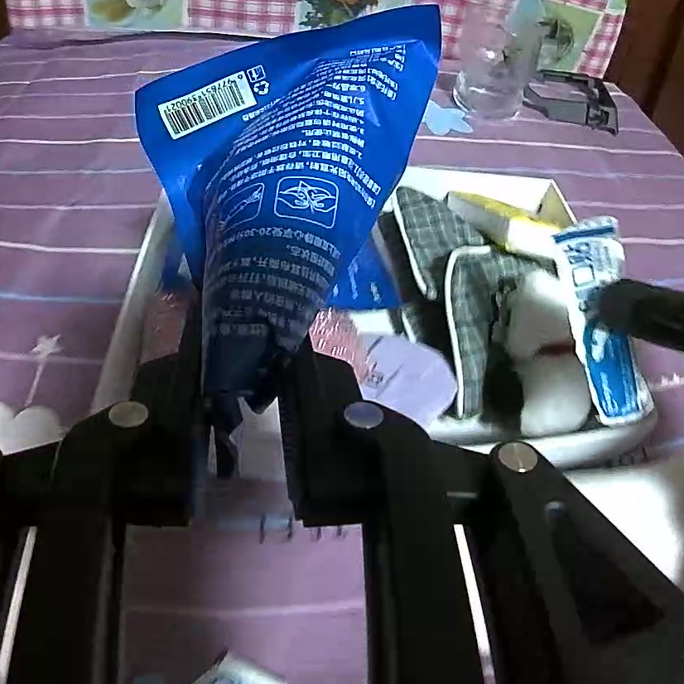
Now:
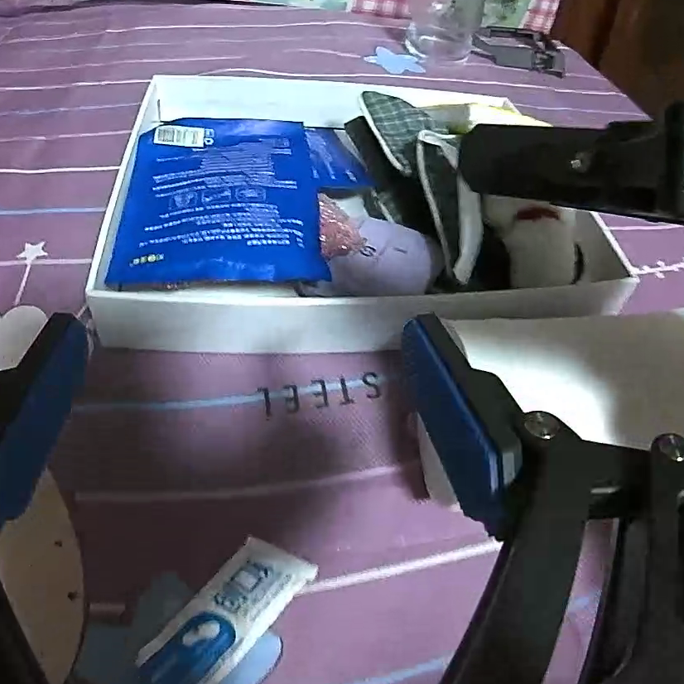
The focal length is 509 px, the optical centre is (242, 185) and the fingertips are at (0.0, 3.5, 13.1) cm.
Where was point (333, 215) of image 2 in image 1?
[345, 337]
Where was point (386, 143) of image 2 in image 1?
[414, 257]
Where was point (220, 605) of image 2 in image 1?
out of view
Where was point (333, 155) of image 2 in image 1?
[359, 261]
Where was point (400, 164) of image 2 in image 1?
[426, 286]
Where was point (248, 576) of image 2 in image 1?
out of view
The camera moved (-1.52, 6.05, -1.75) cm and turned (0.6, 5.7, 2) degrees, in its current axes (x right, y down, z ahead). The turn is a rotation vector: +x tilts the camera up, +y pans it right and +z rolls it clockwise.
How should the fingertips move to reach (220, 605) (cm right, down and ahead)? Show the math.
Match in image 1: out of view, so can't triangulate
Estimated depth: about 13.1 cm
Right of the camera: about -0.8 cm
Down from the camera: about 14.5 cm
Offset = (right, down, depth) - fingertips = (-0.8, 14.5, 13.1) - (0.0, 3.5, 13.1) = (-0.8, 11.0, 0.0) cm
Between the fingers? no
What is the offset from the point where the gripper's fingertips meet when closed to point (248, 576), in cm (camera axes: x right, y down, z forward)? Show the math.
Match in image 1: out of view, so can't triangulate
Estimated depth: about 14.0 cm
Right of the camera: about 0.2 cm
Down from the camera: about 13.8 cm
Offset = (right, down, depth) - fingertips = (0.2, 13.8, 14.0) - (0.0, 3.5, 13.1) = (0.2, 10.3, 0.9) cm
Between the fingers? no
